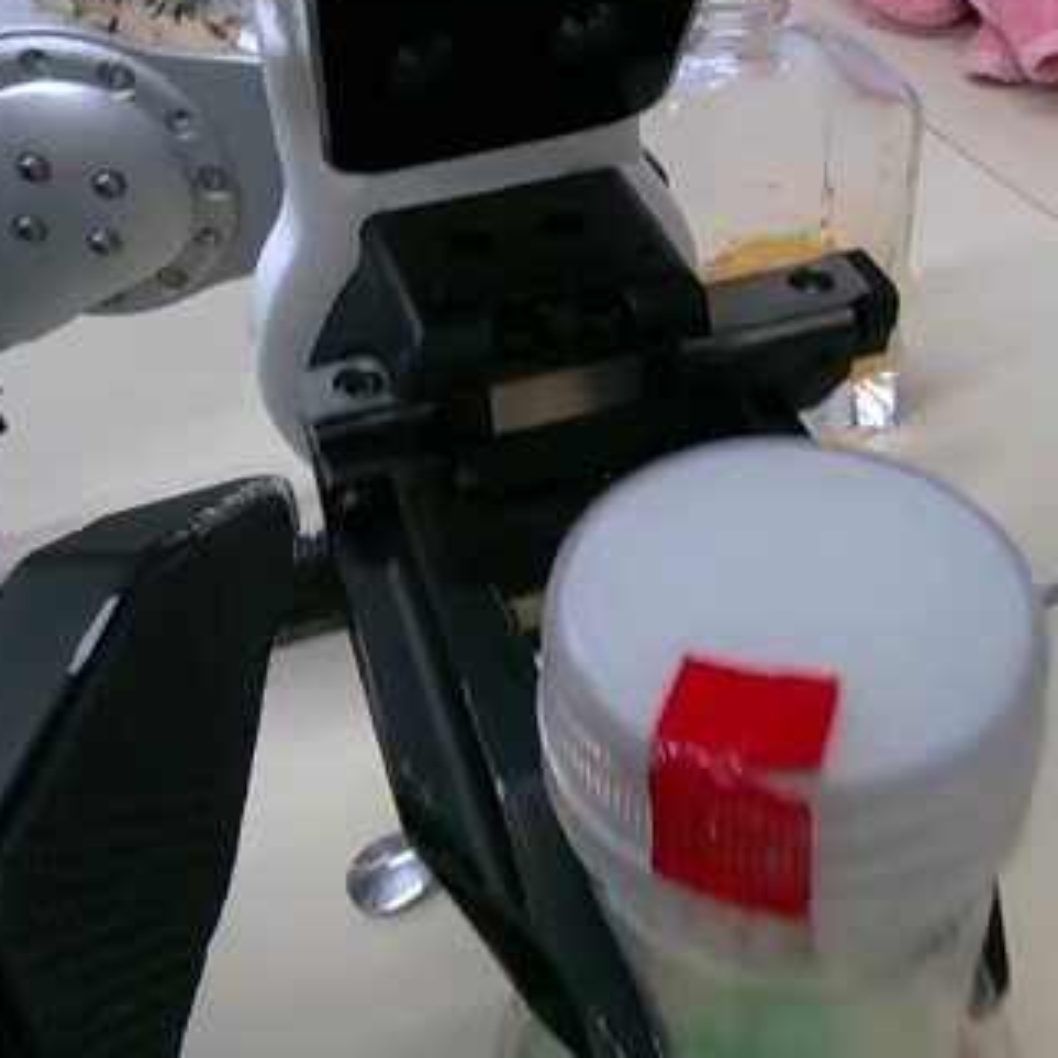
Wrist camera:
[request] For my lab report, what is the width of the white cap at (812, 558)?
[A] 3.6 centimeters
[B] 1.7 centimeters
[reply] A
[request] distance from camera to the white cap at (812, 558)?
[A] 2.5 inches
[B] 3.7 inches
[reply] B
